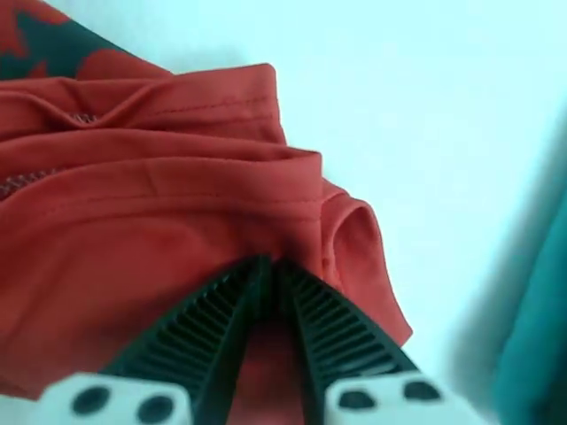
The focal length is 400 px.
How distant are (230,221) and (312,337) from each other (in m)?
0.05

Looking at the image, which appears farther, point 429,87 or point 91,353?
point 429,87

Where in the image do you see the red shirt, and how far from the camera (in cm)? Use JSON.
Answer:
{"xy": [134, 204], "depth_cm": 12.4}

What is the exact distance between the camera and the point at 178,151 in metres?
0.12

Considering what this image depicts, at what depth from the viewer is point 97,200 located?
12.1 cm

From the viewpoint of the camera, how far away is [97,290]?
12.3 cm

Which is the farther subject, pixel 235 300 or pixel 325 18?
pixel 325 18

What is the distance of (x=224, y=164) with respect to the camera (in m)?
0.12

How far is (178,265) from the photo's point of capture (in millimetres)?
127

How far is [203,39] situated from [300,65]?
0.114 ft

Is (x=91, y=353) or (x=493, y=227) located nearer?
(x=91, y=353)

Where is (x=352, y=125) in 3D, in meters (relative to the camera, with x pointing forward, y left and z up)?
(0.145, -0.022, 0.032)

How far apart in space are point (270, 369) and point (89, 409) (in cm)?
6.6

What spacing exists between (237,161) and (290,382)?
73 mm

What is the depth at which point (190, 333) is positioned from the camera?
0.09 meters

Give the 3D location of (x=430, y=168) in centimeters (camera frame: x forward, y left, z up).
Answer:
(14.8, -5.1, 1.6)

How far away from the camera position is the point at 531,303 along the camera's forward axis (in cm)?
13.8

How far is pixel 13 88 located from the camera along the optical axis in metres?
0.12
